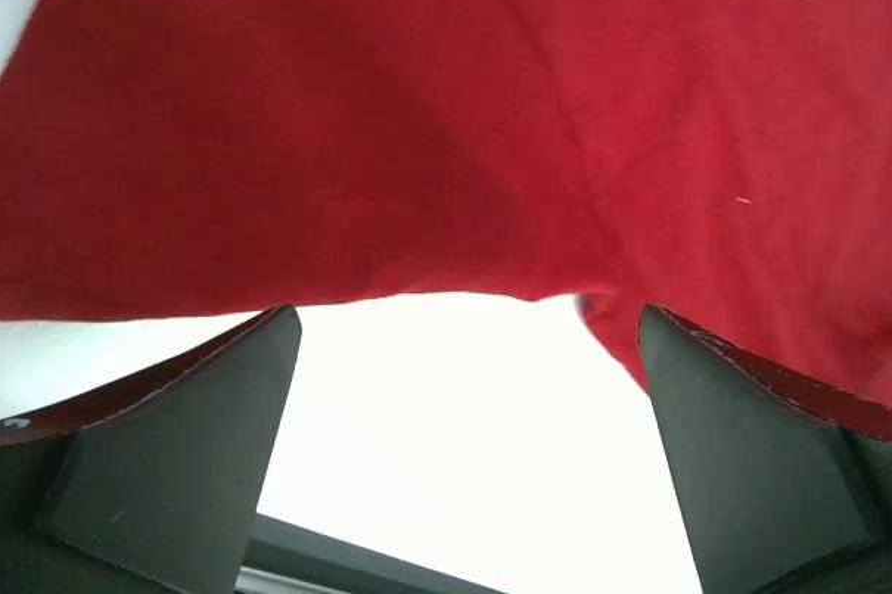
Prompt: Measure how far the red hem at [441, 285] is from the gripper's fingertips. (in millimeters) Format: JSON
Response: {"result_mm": 37}

